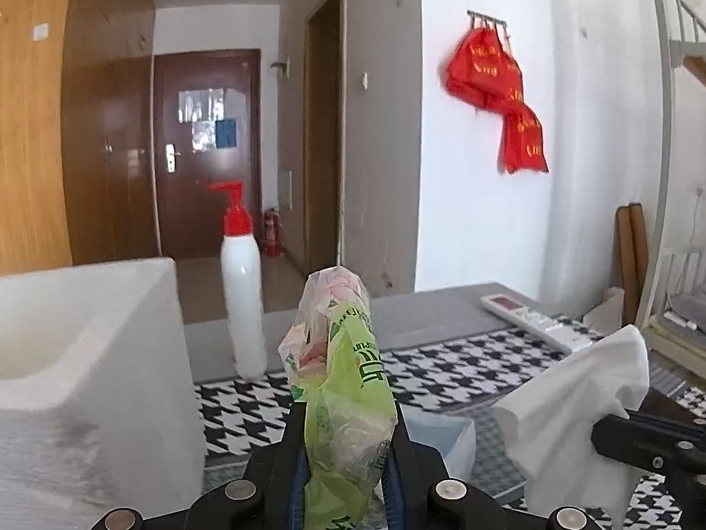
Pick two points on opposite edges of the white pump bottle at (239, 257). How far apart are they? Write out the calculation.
True span ≈ 20.0 cm
Edge pixels: (230, 180), (254, 378)
Span in the image = √((254 - 230)² + (378 - 180)²) = 199 px
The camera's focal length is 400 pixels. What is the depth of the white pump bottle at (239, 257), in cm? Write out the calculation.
Distance from the camera = focal length · true span / span in the image = 400 · 20.0 / 199 = 40.2 cm
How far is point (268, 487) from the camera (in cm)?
8.2
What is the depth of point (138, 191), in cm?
257.4
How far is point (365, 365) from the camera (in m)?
0.101
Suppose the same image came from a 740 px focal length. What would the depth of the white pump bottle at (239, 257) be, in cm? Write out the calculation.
Distance from the camera = focal length · true span / span in the image = 740 · 20.0 / 199 = 74.4 cm
